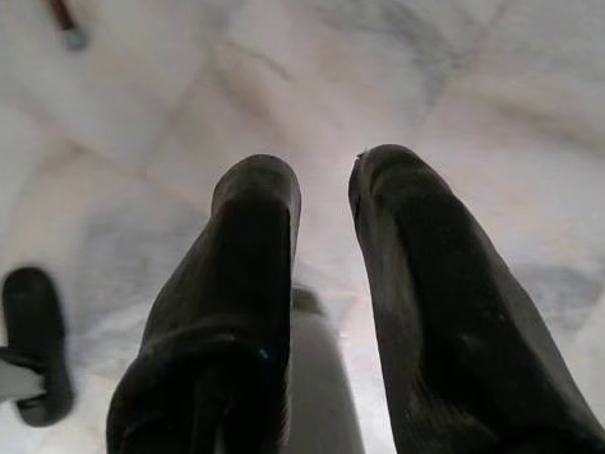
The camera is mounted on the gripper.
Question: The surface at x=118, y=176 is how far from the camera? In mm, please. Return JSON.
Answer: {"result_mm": 662}

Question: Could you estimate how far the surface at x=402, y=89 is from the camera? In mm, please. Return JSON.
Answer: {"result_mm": 676}

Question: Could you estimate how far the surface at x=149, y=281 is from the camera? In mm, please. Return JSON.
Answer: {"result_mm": 669}

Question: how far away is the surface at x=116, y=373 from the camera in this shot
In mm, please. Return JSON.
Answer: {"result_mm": 670}

